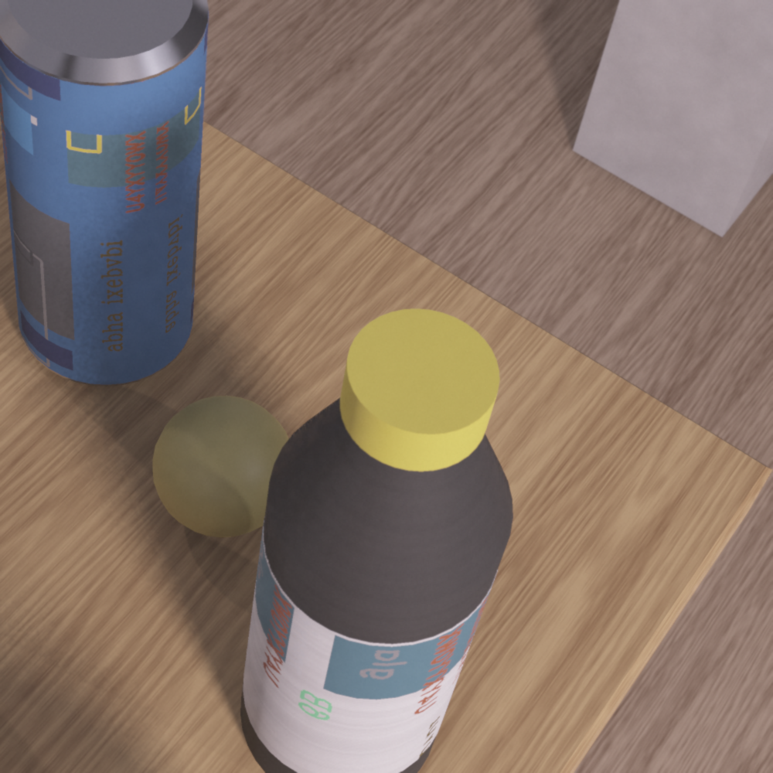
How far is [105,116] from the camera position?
0.407 m

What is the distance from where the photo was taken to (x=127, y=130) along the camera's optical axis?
41.3cm

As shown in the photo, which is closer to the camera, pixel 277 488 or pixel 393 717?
pixel 277 488

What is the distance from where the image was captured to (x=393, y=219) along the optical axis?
1574mm

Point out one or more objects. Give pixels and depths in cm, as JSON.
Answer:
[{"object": "bottle", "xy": [377, 554], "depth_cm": 34.1}, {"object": "can", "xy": [103, 178], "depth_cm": 42.5}]

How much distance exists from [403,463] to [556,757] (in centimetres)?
16.1

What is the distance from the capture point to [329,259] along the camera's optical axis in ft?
1.785

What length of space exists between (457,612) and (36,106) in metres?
0.162

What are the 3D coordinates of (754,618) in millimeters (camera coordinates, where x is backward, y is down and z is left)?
(-1374, 190, -303)

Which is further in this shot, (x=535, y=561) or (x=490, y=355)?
(x=535, y=561)

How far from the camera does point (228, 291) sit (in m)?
0.531

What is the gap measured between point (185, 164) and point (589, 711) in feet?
0.609

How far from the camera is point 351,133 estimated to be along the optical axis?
163.2 cm

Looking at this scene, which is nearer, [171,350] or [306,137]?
[171,350]

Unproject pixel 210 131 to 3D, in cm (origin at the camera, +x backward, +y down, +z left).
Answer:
(-57.0, -8.7, 6.0)

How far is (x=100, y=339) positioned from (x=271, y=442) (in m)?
0.063

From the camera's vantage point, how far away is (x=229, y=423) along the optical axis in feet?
1.492

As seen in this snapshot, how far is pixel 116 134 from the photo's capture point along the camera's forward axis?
0.413 metres
